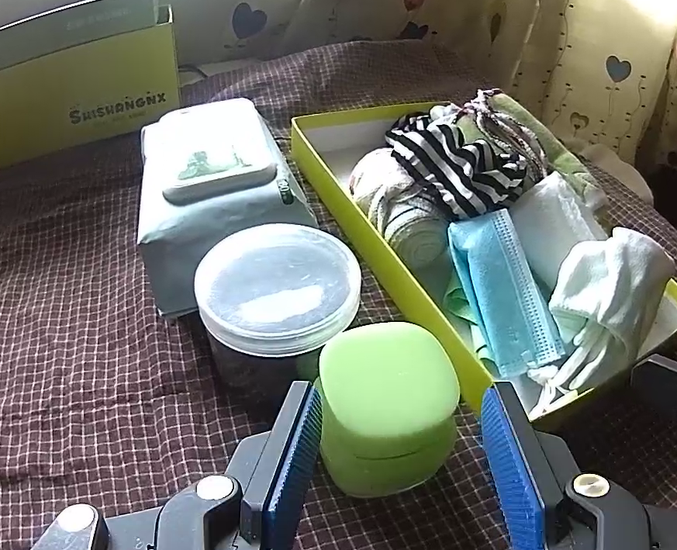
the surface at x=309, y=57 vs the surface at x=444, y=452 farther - The surface at x=309, y=57.
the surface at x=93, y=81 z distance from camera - 36.5 centimeters.
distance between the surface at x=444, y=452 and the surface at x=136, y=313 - 18.4 centimeters.
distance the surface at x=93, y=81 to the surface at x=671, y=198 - 111.1 centimeters.
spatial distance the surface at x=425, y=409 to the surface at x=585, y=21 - 81.8 centimeters.
